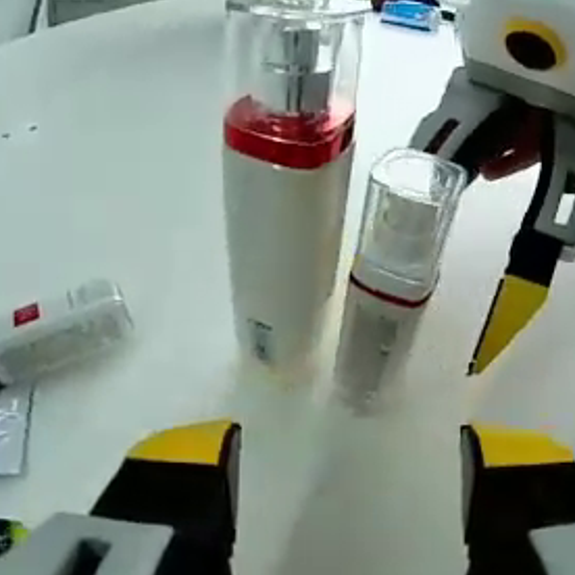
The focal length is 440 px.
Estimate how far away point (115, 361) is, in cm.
19.3
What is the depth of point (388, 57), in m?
0.714
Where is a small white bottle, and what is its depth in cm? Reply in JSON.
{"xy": [415, 188], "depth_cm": 12.6}
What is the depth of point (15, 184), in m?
0.299
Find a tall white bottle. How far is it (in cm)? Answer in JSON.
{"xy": [294, 42], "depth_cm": 11.7}
